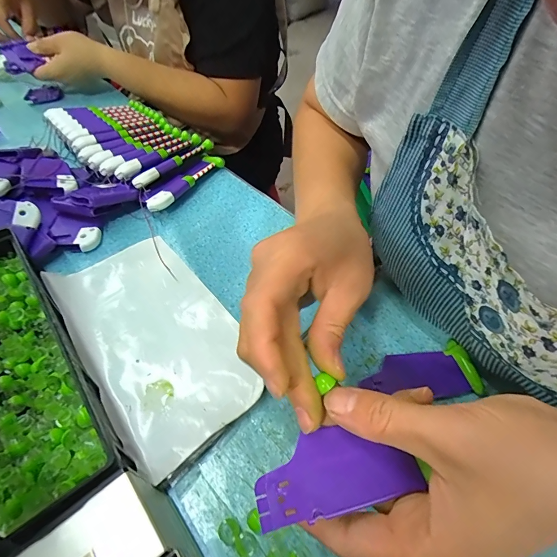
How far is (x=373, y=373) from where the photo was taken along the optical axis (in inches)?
10.65

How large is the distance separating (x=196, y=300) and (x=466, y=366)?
0.751 feet

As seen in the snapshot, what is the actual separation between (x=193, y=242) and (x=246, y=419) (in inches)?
7.63

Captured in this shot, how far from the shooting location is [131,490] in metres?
0.16

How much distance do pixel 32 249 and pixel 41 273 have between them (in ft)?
0.12

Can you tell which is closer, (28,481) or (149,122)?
(28,481)

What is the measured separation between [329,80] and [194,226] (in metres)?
0.20

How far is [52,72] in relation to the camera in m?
0.56

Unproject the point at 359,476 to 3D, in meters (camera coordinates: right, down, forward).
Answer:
(0.038, 0.093, 0.165)

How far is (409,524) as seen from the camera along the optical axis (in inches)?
5.96

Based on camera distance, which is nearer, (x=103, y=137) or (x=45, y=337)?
(x=45, y=337)

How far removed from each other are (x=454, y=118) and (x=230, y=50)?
531 millimetres

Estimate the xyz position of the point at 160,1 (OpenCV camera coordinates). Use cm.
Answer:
(-20.1, -47.4, 60.1)

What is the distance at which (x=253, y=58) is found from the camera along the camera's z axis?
62.7cm

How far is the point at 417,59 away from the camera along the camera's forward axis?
0.21m

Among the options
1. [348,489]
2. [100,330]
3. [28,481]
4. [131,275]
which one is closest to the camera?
[348,489]

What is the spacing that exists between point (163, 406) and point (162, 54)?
62.7 centimetres

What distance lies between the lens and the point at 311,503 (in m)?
0.16

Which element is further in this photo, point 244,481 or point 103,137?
point 103,137

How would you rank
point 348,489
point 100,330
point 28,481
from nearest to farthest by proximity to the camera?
1. point 348,489
2. point 28,481
3. point 100,330

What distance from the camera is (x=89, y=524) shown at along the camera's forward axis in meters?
0.15

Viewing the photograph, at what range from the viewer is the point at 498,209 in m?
0.19

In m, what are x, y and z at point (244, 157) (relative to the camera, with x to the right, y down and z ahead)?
(-0.084, -0.297, 0.864)
